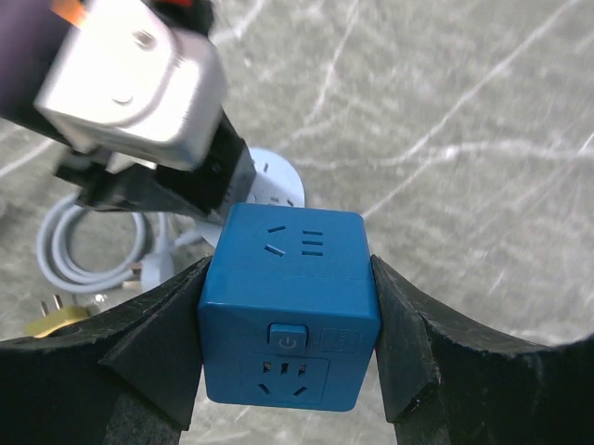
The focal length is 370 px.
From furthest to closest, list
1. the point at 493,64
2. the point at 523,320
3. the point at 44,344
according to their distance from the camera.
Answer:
the point at 493,64, the point at 523,320, the point at 44,344

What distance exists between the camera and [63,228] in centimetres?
34.5

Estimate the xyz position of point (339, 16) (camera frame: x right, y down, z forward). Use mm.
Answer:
(40, -231, 409)

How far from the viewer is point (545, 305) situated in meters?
0.32

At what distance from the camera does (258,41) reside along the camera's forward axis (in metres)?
0.40

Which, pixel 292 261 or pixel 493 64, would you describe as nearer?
pixel 292 261

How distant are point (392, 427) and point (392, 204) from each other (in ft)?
0.63

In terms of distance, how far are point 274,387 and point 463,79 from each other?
37.4cm

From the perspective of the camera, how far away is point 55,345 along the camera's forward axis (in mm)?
61

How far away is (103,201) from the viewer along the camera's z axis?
0.19 metres

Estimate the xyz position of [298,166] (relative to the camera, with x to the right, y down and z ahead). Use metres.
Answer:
(-0.005, -0.053, 0.361)

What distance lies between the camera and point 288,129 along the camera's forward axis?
372mm

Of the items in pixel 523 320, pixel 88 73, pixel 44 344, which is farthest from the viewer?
pixel 523 320

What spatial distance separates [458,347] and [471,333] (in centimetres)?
1.5

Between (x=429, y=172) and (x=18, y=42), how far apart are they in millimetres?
319

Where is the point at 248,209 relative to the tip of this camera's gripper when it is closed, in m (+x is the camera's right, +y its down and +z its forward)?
(-0.018, -0.023, 0.004)

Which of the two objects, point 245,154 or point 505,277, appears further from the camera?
point 505,277

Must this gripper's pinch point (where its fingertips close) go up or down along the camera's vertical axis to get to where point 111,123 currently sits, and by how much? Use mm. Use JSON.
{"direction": "up", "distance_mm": 48}

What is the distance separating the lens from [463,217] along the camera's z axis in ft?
1.13

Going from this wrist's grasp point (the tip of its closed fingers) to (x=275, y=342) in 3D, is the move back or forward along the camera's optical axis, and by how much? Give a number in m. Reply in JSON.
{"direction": "back", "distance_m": 0.031}

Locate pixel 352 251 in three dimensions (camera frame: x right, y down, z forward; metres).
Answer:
(0.018, 0.012, 0.137)

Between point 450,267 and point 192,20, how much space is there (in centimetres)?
29.5

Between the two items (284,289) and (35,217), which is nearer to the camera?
(284,289)

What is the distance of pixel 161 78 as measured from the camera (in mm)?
111

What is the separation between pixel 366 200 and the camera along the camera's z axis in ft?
1.15

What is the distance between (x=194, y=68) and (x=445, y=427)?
0.12 m

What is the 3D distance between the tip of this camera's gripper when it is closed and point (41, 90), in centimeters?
13.4
